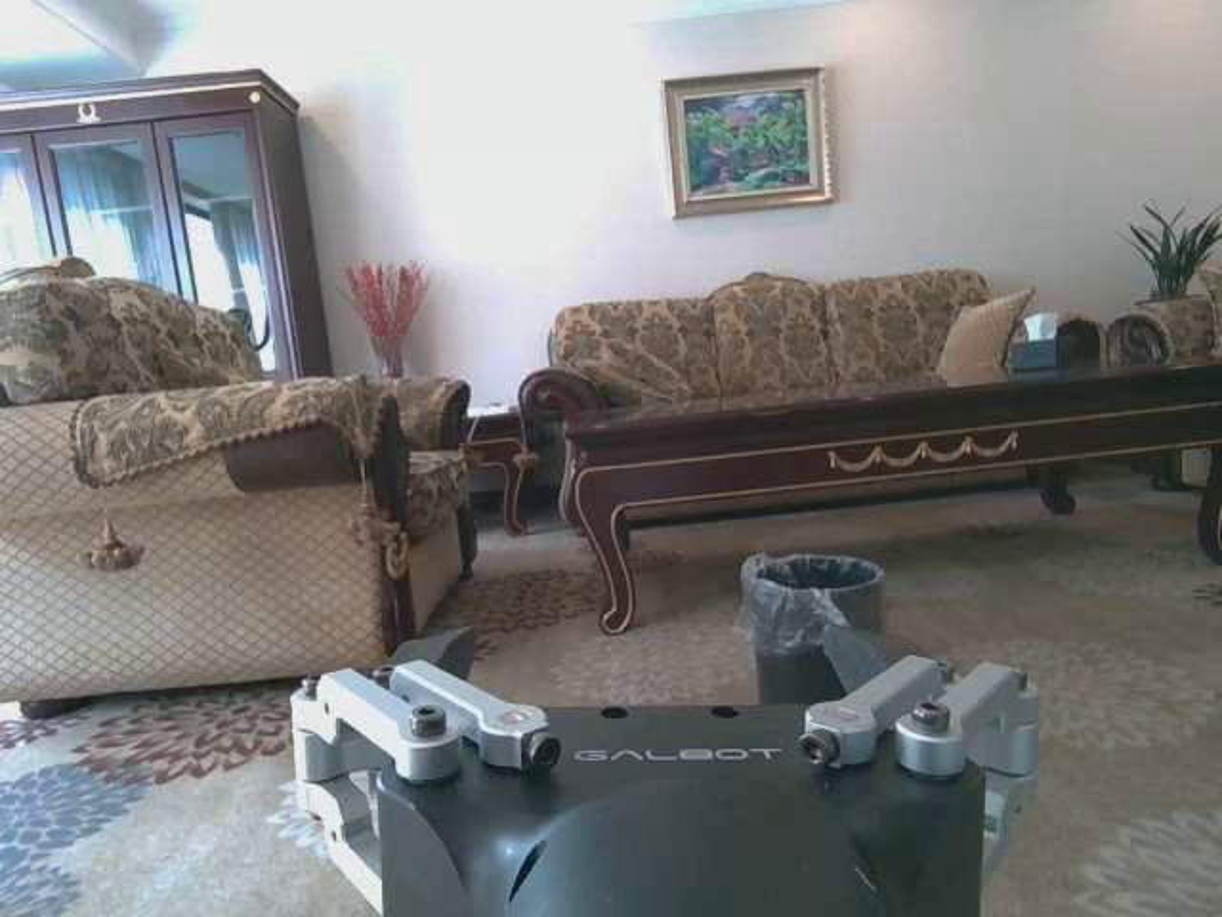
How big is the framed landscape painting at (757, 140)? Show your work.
Physical size ≈ 76.2 cm
Edge pixels: (671, 148), (827, 134)
Size in pixels = sqrt((827 - 671)^2 + (148 - 134)^2) = 157 px
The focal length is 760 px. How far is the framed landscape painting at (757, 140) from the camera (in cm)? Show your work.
Distance from the camera = focal length * physical size / size in pixels = 760 * 76.2 / 157 = 368.9 cm
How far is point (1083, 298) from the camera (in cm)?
374.7
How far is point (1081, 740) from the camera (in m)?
1.121
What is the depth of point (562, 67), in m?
3.607
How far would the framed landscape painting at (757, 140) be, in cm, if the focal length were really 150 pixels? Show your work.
Distance from the camera = focal length * physical size / size in pixels = 150 * 76.2 / 157 = 72.8 cm
